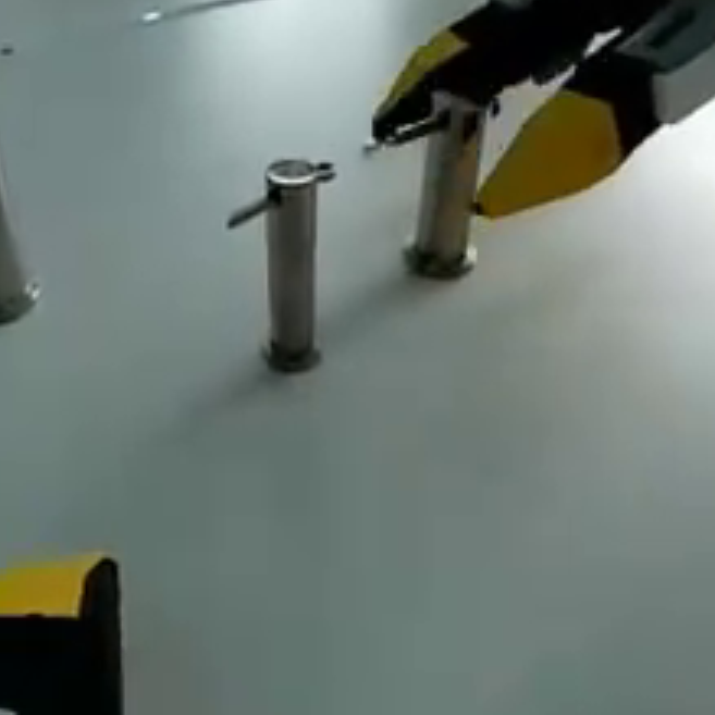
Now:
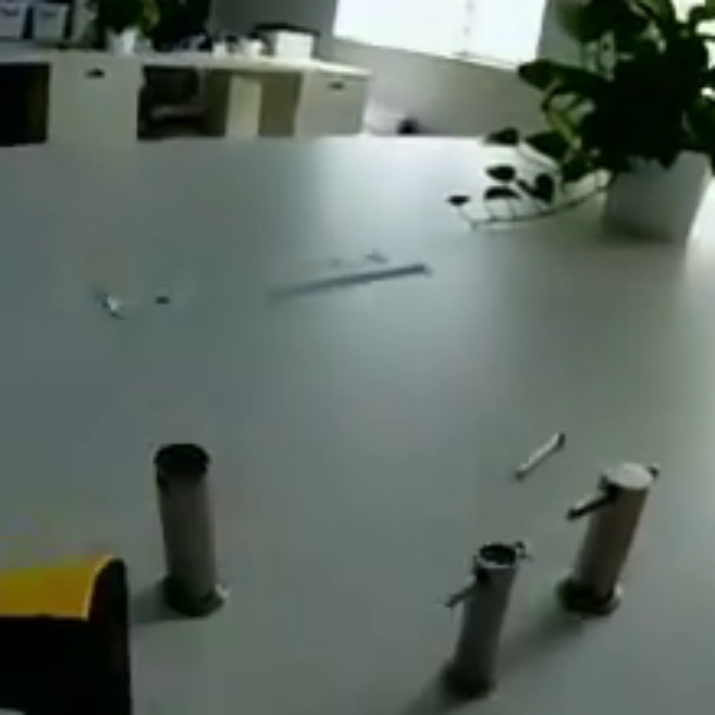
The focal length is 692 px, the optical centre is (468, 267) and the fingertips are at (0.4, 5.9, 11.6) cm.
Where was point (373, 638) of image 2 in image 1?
[193, 321]
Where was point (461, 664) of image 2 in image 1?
[280, 326]
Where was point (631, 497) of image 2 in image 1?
[462, 133]
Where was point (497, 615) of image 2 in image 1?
[306, 250]
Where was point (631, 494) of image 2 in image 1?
[460, 126]
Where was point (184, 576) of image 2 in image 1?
out of view
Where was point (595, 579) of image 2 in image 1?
[440, 239]
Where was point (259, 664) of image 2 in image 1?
[71, 359]
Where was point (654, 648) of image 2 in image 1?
[507, 307]
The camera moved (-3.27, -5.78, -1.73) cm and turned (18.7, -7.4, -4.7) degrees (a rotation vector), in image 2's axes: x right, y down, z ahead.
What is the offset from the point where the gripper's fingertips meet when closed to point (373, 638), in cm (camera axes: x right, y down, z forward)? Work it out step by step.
Match in image 1: (193, 321)
Lens distortion: large, but it has little effect on this depth
With the camera's turn undone = (193, 321) rotated by (-18.7, 7.4, 4.7) degrees = (263, 534)
Shift in x = 263 − 373 = -110 px
Pixels from centre = 263 − 468 = -205 px
Depth = (focal length × move right − pixels from centre × move ahead) / shift = (692 × (-3.27) − (-205) × (-1.73)) / (-110) = (-2262.84 − 354.65) / (-110) = -2617.49 / (-110) = 23.8 cm
Right of the camera ≈ -3.6 cm
Down from the camera ≈ 14.3 cm
Offset = (right, down, depth) − fingertips = (-3.6, 14.3, 23.8) − (0.4, 5.9, 11.6) = (-4.0, 8.4, 12.2) cm
Between the fingers? no
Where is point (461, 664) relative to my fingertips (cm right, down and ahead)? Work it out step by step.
Match in image 1: (280, 326)
Lens distortion: too large to triangulate
Estimated depth ≈ 20.8 cm
Right of the camera ≈ -0.2 cm
Down from the camera ≈ 13.5 cm
Offset = (right, down, depth) − fingertips = (-0.2, 13.5, 20.8) − (0.4, 5.9, 11.6) = (-0.6, 7.6, 9.2) cm
Between the fingers? no
